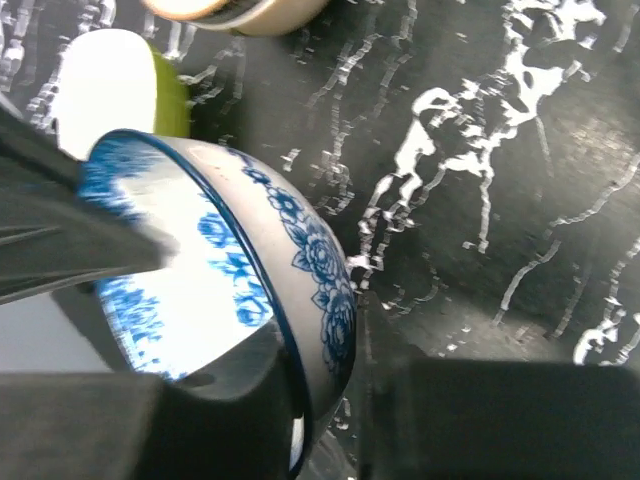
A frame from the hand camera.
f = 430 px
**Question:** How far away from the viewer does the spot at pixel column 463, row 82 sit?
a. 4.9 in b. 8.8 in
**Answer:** b

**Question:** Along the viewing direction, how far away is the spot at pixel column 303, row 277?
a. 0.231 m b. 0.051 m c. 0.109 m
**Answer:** c

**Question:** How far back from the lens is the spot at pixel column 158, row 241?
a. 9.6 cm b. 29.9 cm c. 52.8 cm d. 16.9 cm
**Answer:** d

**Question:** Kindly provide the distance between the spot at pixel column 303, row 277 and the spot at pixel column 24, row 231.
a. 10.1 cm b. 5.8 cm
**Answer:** a

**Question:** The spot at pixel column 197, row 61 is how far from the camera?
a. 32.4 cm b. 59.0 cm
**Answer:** a

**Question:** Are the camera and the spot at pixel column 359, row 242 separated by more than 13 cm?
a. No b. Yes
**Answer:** b

